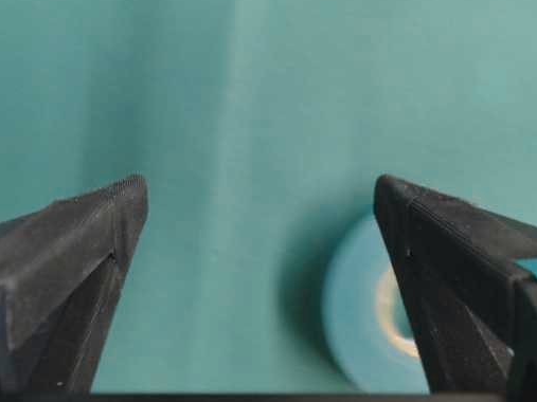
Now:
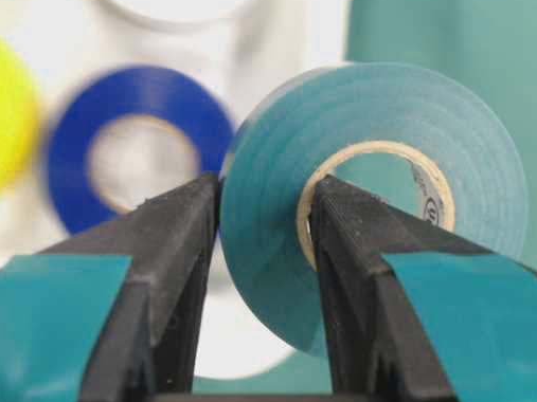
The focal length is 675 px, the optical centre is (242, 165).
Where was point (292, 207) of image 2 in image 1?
moved
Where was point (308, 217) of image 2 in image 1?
moved
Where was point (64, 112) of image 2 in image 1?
out of view
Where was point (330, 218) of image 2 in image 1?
on the gripper
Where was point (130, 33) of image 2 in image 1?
out of view
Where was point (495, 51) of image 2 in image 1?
out of view
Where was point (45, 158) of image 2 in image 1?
out of view
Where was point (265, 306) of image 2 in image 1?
out of view
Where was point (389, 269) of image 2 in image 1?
on the gripper
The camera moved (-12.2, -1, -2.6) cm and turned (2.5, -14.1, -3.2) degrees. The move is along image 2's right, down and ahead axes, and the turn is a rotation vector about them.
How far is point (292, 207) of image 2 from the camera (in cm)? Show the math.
In image 1: it moved, so can't triangulate
Estimated depth ≈ 13.9 cm
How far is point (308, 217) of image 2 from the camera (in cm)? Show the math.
In image 1: it moved, so can't triangulate
Estimated depth ≈ 14.0 cm
